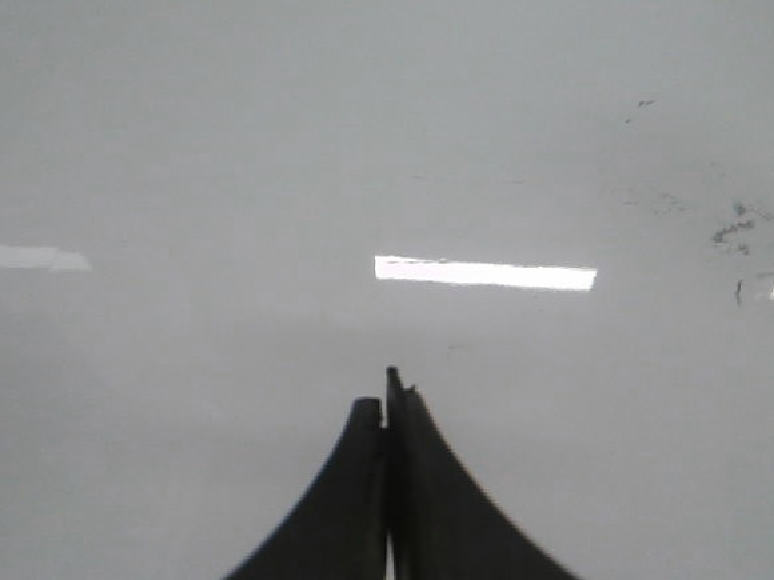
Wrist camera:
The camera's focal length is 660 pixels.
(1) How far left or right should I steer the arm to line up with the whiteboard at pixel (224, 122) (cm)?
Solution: Approximately 9.8 centimeters to the left.
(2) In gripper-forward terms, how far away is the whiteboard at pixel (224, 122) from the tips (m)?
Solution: 0.304 meters forward.
